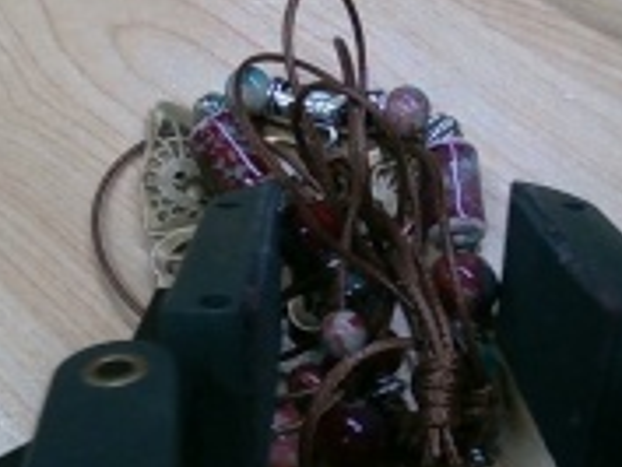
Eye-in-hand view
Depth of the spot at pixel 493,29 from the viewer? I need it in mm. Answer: 138 millimeters
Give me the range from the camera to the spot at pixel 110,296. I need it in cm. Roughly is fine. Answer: 11 centimeters
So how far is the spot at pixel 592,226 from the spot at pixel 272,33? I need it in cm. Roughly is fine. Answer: 8 centimeters
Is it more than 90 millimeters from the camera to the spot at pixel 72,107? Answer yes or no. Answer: yes
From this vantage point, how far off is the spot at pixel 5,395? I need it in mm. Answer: 107 millimeters
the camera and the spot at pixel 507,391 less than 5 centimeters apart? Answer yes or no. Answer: no
